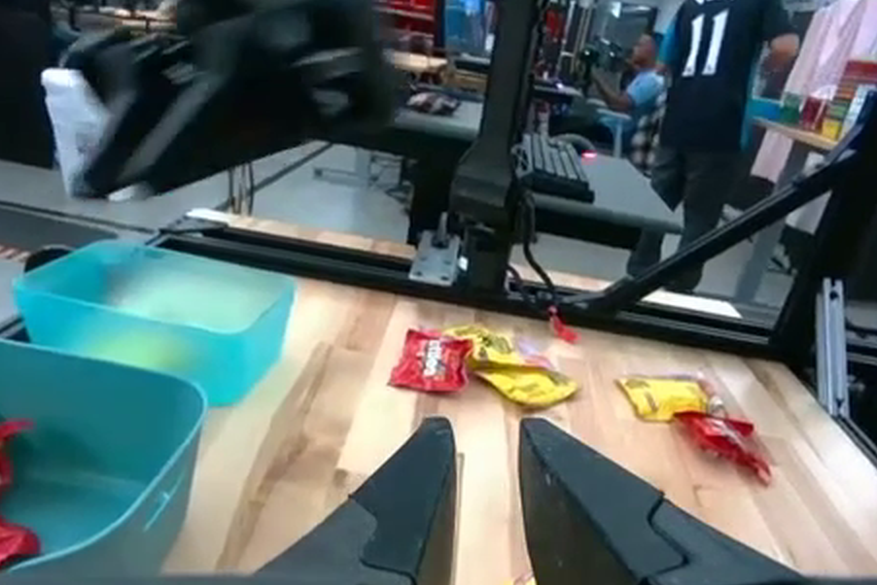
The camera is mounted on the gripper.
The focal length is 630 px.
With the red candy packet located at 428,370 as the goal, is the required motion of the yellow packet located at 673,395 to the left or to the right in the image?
Left.
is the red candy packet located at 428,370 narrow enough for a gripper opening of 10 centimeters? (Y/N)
Y.
